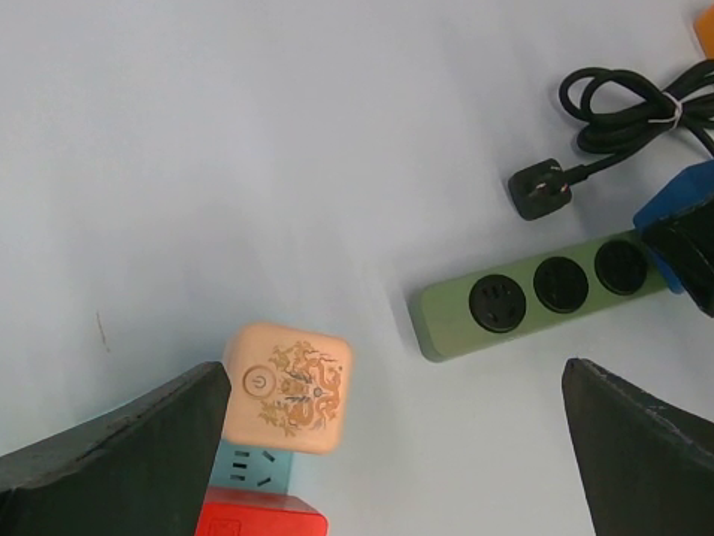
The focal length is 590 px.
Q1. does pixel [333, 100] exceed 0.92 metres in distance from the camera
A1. no

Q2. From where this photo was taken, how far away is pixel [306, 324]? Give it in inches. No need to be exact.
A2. 14 inches

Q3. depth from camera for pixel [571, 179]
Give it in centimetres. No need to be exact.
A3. 39 centimetres

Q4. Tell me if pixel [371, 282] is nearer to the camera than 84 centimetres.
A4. yes

